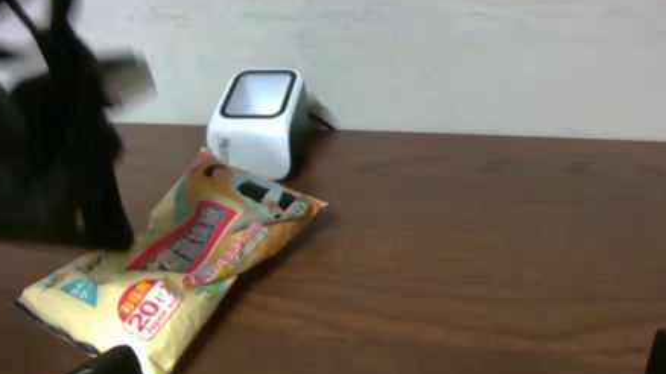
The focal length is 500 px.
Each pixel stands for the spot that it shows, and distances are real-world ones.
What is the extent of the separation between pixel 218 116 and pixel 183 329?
266mm

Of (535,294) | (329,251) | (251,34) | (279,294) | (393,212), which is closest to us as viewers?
(535,294)

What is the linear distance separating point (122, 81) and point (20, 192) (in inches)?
3.57

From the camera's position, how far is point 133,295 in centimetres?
31.7

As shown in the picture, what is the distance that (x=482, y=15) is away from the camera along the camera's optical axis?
1.695ft

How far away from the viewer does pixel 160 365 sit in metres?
0.293

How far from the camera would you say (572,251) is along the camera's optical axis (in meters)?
0.372

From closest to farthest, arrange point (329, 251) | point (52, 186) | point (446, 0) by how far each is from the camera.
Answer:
point (52, 186) < point (329, 251) < point (446, 0)

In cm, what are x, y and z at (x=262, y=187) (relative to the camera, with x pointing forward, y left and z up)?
(39.6, 5.4, -0.1)

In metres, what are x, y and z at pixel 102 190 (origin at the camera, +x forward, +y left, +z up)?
(0.303, 0.133, -0.003)

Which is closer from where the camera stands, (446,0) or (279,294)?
(279,294)

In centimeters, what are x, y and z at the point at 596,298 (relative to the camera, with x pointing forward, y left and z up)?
(32.4, -18.4, -7.8)

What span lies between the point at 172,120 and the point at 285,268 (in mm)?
379

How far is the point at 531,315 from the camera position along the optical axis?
31.9 cm

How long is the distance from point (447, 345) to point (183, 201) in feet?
0.719

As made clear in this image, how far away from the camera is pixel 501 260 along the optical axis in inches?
14.69

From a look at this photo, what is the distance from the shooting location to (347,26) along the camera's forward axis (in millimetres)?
564

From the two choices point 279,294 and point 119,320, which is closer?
point 119,320

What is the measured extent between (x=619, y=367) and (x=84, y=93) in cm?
34.6

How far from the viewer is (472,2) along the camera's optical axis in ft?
1.684

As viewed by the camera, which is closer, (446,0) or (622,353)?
(622,353)

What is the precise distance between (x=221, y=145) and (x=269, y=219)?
0.170m

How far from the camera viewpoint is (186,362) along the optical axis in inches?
12.73
